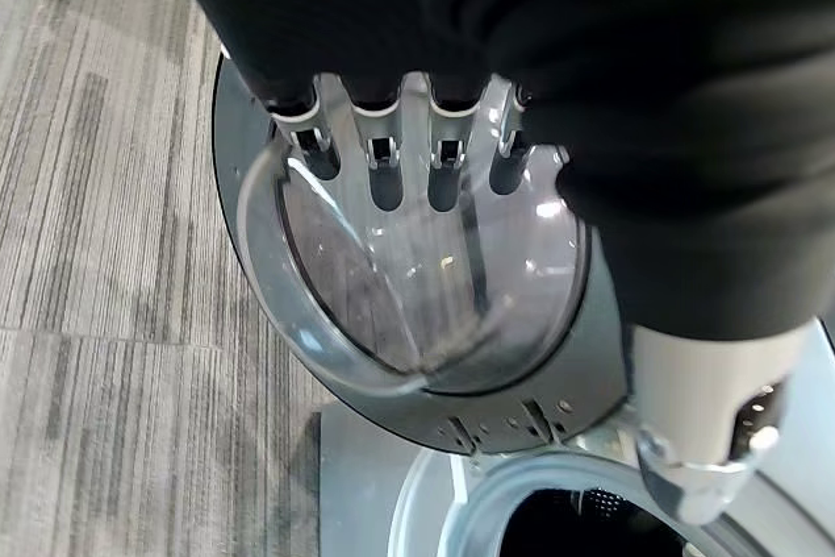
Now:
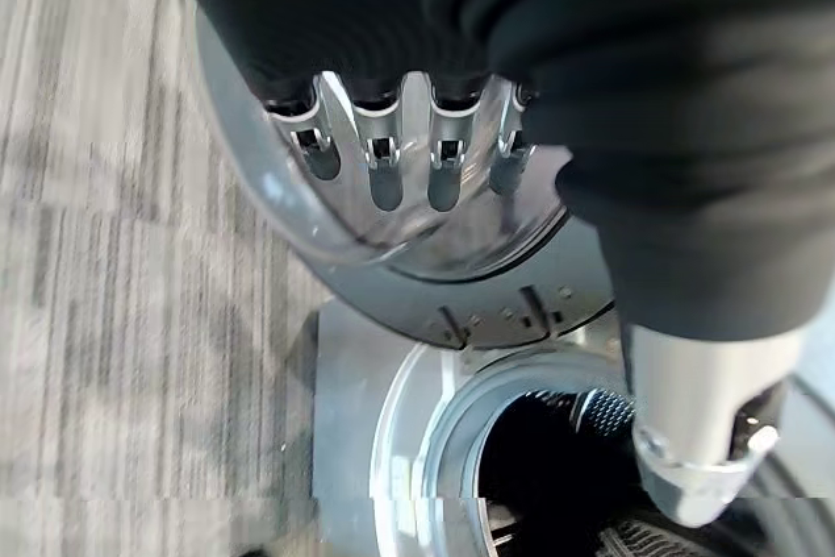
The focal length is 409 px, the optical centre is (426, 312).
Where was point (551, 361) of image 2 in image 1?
[557, 461]
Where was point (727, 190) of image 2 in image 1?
on the gripper
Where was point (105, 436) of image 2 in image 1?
out of view
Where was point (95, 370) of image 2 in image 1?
[104, 499]
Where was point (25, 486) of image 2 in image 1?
out of view
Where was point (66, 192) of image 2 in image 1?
[84, 322]
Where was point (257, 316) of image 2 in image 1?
[260, 424]
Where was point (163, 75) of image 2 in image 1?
[177, 207]
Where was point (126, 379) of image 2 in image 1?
[134, 505]
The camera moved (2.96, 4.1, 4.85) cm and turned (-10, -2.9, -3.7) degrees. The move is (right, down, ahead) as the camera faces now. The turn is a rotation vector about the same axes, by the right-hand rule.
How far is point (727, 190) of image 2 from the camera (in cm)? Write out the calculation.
Same point in image 1: it moves with the camera, so can't triangulate
Depth by eye: about 5.6 cm
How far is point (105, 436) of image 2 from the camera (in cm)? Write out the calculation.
Same point in image 1: out of view, so can't triangulate
Depth by eye: about 53.0 cm
